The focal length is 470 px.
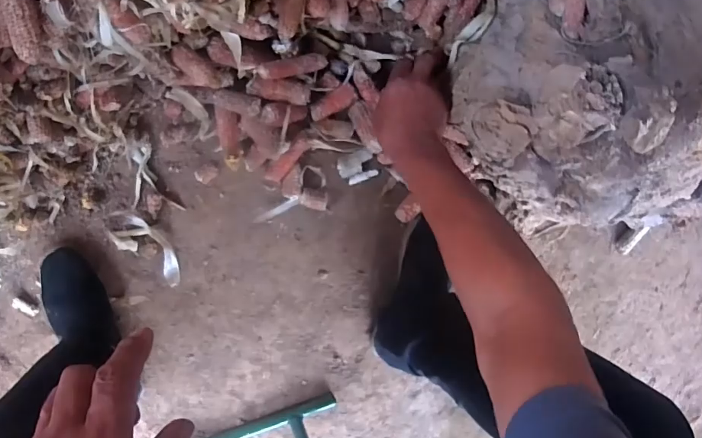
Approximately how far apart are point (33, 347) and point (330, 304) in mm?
486

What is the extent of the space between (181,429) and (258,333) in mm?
460

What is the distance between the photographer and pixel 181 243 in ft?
2.08

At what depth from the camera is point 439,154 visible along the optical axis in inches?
20.26

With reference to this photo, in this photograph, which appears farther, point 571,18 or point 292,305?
point 292,305

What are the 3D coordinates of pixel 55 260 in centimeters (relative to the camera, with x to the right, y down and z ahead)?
(-40.1, 4.7, 54.8)

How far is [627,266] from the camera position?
2.802 ft

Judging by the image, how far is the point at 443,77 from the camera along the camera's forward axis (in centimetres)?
62.8

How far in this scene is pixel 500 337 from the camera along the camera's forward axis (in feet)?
1.15

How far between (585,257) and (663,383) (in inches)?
20.76

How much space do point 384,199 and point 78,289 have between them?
0.45 meters

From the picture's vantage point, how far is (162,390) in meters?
0.67

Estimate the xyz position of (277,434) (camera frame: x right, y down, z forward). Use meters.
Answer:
(-0.122, 0.364, 0.729)

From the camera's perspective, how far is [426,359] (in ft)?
1.95

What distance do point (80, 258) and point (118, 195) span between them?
0.10 meters

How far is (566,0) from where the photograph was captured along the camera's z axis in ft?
1.50

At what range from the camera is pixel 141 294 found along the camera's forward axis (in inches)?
24.42

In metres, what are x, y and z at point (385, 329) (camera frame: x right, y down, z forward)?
(0.051, 0.159, 0.664)

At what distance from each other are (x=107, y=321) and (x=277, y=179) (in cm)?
31.2
